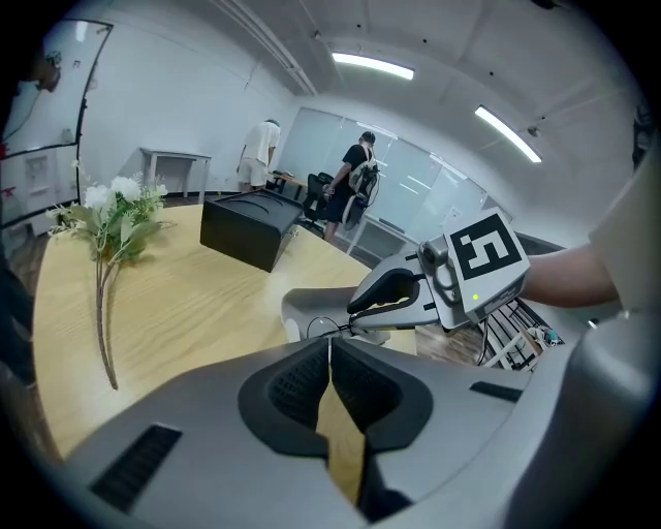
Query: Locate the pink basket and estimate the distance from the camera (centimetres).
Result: I can't spot any pink basket.
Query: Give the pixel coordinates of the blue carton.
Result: I don't see the blue carton anywhere in the frame.
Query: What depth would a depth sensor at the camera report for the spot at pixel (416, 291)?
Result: Around 16.2 centimetres.
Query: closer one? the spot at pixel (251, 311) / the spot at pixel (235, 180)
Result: The spot at pixel (251, 311).
